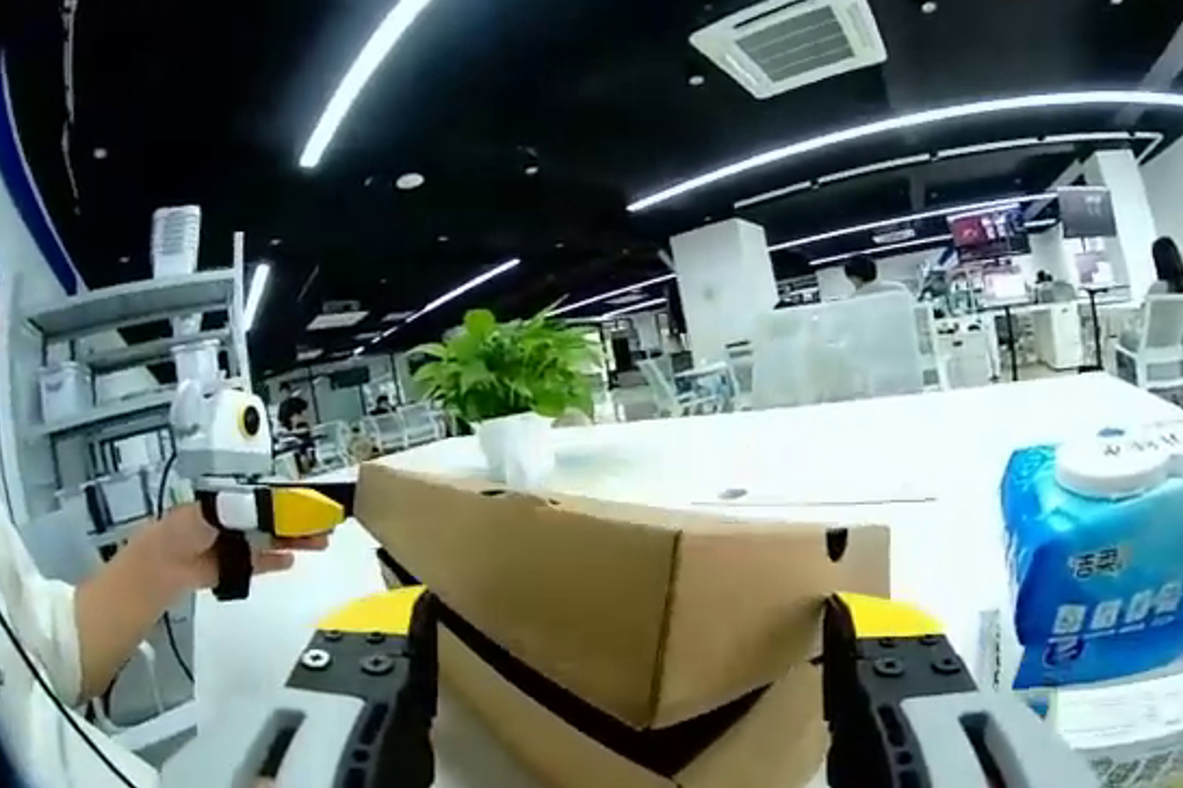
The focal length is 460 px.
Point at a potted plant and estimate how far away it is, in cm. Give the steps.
Pixel: (508, 375)
Endpoints: (469, 423), (579, 331)
Apparent size = √((579 − 469)² + (423 − 331)²) = 143 px
Physical size ≈ 26.8 cm
Distance from the camera = focal length × physical size ÷ apparent size = 460 × 26.8 ÷ 143 = 86.2 cm
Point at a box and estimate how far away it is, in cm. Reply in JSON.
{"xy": [661, 613], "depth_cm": 7.1}
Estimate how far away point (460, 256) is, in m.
4.707
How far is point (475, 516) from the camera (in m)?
0.121
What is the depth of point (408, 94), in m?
2.113
